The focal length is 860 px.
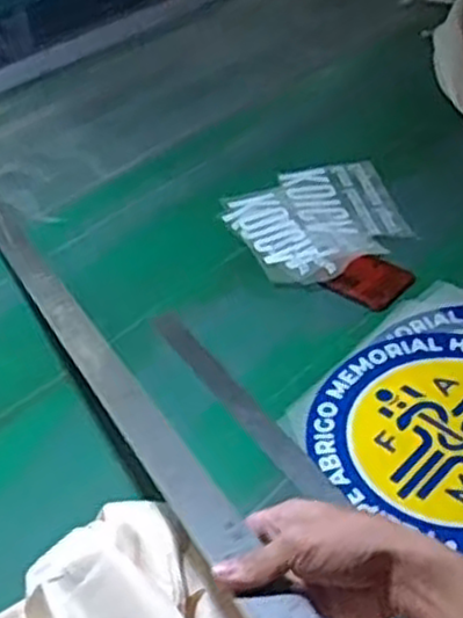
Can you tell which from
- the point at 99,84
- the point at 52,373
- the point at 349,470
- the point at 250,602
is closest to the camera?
the point at 250,602

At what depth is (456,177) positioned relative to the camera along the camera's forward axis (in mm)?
1169

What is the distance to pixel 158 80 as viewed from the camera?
1.46m

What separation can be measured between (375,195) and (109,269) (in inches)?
14.43

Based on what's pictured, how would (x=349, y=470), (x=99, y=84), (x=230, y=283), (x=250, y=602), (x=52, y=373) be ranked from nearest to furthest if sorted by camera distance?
1. (x=250, y=602)
2. (x=349, y=470)
3. (x=52, y=373)
4. (x=230, y=283)
5. (x=99, y=84)

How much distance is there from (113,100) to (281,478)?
80.0 centimetres

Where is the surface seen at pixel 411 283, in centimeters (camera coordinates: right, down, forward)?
(21.6, -3.1, 102.1)

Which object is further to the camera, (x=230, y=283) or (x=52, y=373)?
(x=230, y=283)

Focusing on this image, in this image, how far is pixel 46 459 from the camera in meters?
0.88

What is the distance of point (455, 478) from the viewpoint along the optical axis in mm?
804

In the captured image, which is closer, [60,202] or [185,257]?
[185,257]

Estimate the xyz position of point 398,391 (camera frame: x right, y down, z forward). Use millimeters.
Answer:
(175, 86, 888)

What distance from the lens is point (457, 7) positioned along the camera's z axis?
146.0cm

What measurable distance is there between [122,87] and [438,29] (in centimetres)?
53.8

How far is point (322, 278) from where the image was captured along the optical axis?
101.8cm

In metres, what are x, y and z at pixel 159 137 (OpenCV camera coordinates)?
(-0.109, -0.262, 1.330)

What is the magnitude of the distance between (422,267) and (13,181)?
1.970ft

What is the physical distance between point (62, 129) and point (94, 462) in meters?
0.66

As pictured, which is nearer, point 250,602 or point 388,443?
point 250,602

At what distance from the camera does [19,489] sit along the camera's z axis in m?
0.86

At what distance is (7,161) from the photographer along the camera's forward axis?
1.29 meters

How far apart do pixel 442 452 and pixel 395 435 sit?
50 millimetres

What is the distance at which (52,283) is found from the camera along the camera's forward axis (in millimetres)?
939
